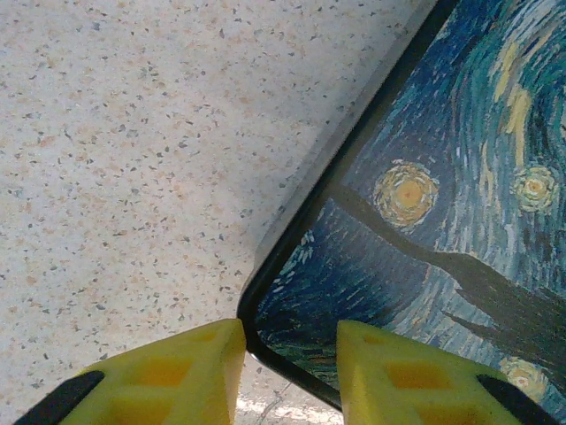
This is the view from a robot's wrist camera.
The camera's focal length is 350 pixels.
Input: What's the camera depth reading for point (x=106, y=379)?
A. 61 millimetres
B. 158 millimetres
C. 98 millimetres
Output: A. 61 millimetres
Input: How far apart, point to point, are point (x=258, y=108) and point (x=216, y=383)?
A. 136 millimetres
B. 65 millimetres
Output: A. 136 millimetres
Input: Depth to point (x=258, y=108), please.
A. 171 millimetres
B. 249 millimetres
Output: A. 171 millimetres
Input: How much more distant than point (x=216, y=383) is point (x=252, y=225)?
A. 54 millimetres
B. 26 millimetres
C. 13 millimetres
D. 110 millimetres
Output: D. 110 millimetres
Input: Point (x=114, y=225): how much farther than point (x=477, y=256)?
A. 78 millimetres
B. 54 millimetres
Output: A. 78 millimetres
